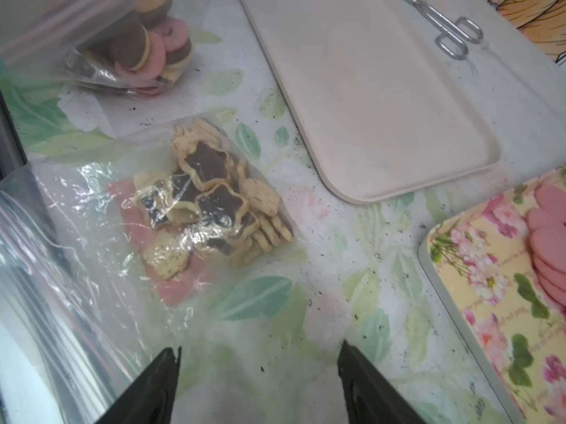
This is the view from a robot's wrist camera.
### Would advancing the gripper 15 centimetres along its pointing direction leave the fingertips short of the point level with the yellow floral tray located at (515, 327)? True or false?
false

### Should a helper move the yellow floral tray located at (515, 327) left or right, as seen here, to put it in line with the gripper?
left

### From the camera's view, to reach the ziploc bag located at (62, 248), which way must the yellow floral tray located at (515, 327) travel horizontally?
left

### For the ziploc bag located at (62, 248) to reach the yellow floral tray located at (515, 327), which vertical direction in the image does it need to move?
down

